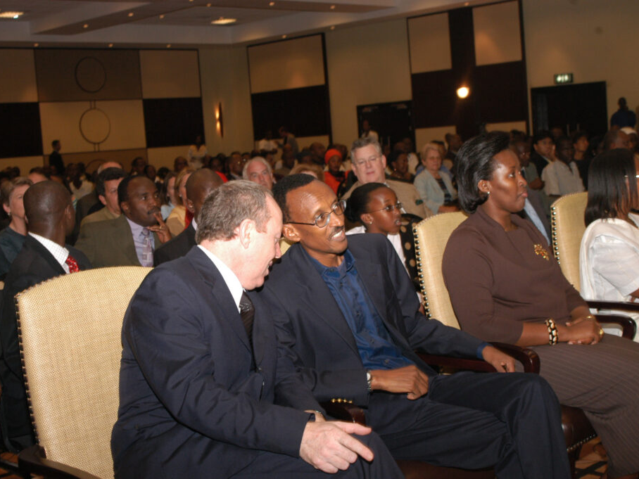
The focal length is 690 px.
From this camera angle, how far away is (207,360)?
5.74 feet

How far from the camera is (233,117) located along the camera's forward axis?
18859mm

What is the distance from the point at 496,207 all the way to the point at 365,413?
107 cm

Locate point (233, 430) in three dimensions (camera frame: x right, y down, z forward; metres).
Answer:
(-0.21, 0.46, 1.68)

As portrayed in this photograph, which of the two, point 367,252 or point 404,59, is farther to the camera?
point 404,59

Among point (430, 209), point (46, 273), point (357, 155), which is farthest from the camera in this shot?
point (430, 209)

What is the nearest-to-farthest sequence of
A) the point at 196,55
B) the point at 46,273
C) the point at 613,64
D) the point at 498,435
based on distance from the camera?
1. the point at 498,435
2. the point at 46,273
3. the point at 613,64
4. the point at 196,55

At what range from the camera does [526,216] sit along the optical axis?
416 cm

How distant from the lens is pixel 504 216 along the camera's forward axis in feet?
9.52

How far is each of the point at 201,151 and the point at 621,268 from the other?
1458 centimetres

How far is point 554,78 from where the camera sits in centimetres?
1338

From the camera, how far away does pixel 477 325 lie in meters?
2.63

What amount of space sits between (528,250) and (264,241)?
1413 mm

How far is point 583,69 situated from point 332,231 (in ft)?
39.7

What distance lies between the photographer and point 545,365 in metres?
2.59

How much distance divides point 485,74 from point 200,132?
7795 mm

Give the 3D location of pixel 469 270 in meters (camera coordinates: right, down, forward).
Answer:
(0.58, 0.12, 2.68)

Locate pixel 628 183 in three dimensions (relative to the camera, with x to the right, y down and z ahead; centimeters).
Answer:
(143, -26, 318)

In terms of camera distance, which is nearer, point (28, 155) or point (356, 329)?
point (356, 329)

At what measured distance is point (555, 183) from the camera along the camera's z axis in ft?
25.2

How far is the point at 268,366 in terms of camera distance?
1.99m

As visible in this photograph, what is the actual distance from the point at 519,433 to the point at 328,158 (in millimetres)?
7890

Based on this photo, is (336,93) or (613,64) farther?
(336,93)
